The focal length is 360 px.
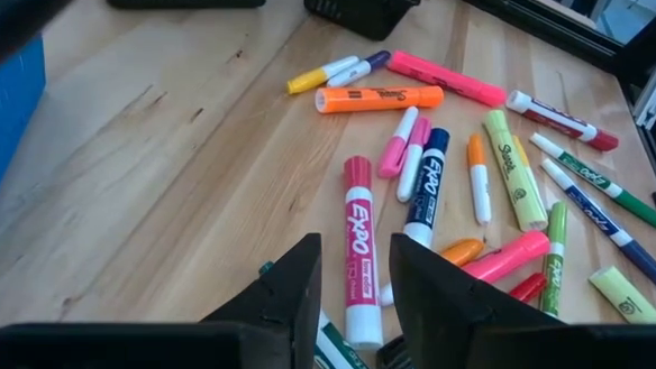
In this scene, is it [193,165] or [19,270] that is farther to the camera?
[193,165]

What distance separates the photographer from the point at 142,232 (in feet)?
0.60

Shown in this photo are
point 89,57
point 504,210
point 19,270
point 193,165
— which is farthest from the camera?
point 504,210

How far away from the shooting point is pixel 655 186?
0.37 m

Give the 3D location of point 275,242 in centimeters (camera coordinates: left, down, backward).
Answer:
(2.9, 3.3, -20.3)

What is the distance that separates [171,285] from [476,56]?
395 millimetres

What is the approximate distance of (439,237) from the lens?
0.24 meters

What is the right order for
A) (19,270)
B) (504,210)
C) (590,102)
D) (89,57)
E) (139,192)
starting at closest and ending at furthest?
(19,270) < (139,192) < (89,57) < (504,210) < (590,102)

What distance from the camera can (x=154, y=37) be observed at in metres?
0.27

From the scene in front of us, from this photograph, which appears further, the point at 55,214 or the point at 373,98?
the point at 373,98

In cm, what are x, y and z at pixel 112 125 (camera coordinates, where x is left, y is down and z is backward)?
(12.9, -3.6, -21.6)

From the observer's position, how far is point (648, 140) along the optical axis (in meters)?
0.42

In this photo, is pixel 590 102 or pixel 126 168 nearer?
pixel 126 168

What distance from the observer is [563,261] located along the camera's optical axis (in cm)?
26.4

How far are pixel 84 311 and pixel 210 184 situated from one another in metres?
0.09

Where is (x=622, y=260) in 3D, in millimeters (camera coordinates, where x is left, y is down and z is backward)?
(-232, 60, -284)

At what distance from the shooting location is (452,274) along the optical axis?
78mm

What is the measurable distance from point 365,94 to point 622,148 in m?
0.31

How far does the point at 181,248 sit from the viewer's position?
18.5 centimetres

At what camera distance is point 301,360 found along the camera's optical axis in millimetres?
70

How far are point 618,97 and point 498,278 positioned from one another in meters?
0.41

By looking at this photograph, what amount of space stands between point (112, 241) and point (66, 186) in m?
0.04

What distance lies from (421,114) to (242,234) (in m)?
0.19
